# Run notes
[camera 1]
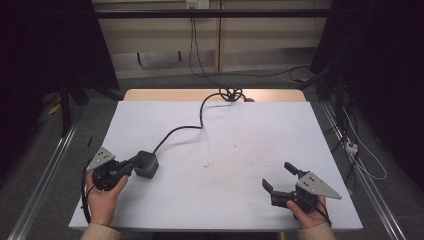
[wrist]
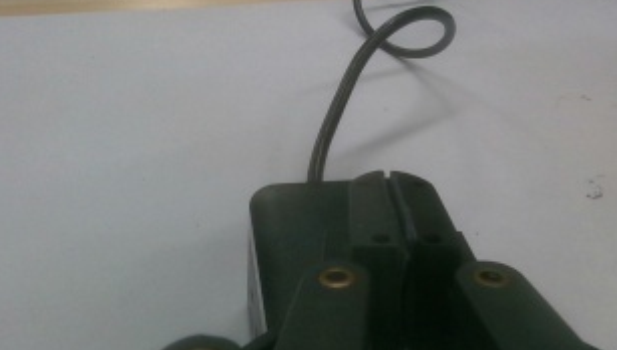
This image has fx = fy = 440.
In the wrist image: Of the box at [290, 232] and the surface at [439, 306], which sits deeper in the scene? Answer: The box at [290, 232] is the more distant one.
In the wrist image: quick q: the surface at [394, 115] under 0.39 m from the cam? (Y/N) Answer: Y
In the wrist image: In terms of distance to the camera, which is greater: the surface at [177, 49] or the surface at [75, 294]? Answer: The surface at [177, 49] is deeper.
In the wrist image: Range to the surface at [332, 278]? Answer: 0.075 m from the camera.
